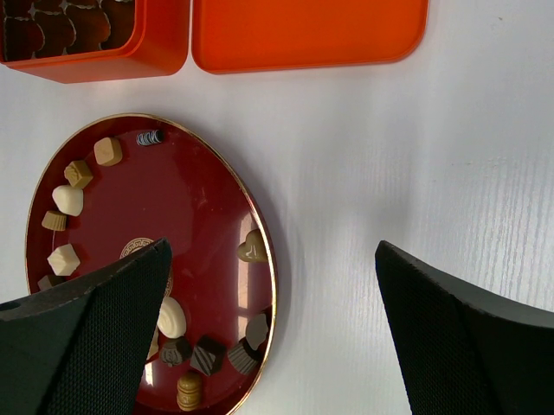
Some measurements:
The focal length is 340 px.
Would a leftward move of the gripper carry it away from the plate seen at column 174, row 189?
no
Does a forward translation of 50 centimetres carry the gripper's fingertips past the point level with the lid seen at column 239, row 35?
yes
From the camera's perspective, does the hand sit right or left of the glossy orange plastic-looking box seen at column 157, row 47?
right
